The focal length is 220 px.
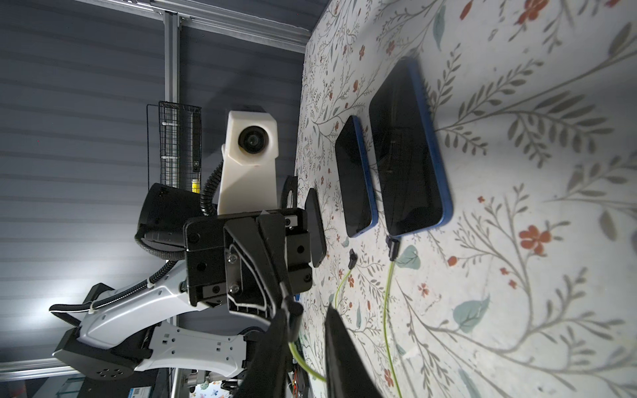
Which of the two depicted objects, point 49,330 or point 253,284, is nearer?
point 253,284

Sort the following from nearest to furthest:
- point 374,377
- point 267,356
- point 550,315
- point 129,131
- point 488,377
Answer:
point 267,356 → point 550,315 → point 488,377 → point 374,377 → point 129,131

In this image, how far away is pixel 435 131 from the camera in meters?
0.17

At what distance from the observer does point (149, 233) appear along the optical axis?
213 mm

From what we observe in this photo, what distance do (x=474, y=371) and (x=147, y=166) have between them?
0.79m

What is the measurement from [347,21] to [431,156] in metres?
0.29

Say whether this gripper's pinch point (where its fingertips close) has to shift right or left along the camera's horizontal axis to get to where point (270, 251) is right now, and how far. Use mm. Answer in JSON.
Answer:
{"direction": "left", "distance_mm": 24}

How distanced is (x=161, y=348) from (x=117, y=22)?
0.74 meters

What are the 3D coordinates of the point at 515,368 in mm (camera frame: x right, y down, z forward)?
(108, 85, 117)

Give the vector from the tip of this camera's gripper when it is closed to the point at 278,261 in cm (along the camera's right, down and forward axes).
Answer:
(-1.9, -1.4, 3.6)

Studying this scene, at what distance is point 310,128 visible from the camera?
55.5 centimetres

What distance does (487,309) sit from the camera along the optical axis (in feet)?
0.43

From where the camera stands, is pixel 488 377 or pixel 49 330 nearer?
pixel 488 377

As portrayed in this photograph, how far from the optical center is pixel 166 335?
0.42 meters

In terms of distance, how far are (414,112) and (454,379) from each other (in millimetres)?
183

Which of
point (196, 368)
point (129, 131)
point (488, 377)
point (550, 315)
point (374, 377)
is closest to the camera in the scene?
point (550, 315)

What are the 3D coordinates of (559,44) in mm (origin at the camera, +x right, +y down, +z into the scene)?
(119, -66, 105)

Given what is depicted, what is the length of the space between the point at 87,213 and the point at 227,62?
1.890ft

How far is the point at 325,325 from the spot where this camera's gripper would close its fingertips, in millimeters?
14

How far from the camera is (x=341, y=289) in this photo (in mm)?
330

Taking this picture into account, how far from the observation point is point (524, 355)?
4.45 inches

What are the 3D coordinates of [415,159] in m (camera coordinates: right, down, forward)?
(0.088, -0.028, 0.185)

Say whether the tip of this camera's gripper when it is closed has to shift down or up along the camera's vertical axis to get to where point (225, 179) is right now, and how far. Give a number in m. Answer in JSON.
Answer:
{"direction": "up", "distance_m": 0.061}

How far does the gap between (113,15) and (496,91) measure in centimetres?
85.0

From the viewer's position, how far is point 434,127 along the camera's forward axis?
0.17 m

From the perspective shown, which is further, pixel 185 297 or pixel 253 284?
pixel 185 297

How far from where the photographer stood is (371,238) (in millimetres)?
258
